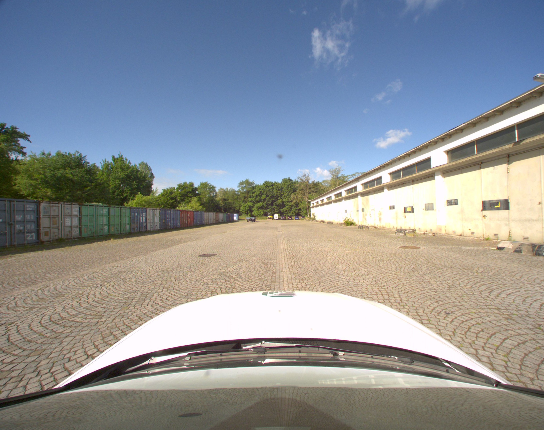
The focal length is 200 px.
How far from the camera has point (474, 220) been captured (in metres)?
10.1

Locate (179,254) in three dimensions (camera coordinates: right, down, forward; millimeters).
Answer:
(-4167, 1740, 8793)

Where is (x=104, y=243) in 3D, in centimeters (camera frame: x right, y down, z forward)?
(-1101, 188, 1309)

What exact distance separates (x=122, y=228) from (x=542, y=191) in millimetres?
25875

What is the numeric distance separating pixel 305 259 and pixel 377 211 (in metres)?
16.1

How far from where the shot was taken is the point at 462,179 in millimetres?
10743

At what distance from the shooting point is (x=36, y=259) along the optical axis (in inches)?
321

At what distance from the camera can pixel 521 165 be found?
813 cm

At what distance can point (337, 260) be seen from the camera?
6.71 m

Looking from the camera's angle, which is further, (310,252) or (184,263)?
(310,252)

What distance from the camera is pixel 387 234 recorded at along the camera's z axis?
41.8 feet

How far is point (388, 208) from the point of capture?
18.0 meters

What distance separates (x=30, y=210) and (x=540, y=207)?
23880 millimetres

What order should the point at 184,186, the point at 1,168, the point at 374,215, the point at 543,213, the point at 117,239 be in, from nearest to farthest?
the point at 543,213 < the point at 117,239 < the point at 374,215 < the point at 1,168 < the point at 184,186

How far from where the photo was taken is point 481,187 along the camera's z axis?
9729 mm

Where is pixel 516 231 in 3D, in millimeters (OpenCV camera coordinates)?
(9861, 730, 8337)

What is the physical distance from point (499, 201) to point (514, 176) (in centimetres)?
114

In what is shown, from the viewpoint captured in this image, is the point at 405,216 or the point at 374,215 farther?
the point at 374,215

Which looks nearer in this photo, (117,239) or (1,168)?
(117,239)

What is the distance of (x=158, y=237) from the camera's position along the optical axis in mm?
16416

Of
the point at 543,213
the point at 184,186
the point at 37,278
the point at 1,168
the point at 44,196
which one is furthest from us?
the point at 184,186

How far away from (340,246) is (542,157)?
25.9 feet

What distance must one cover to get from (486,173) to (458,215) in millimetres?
2505
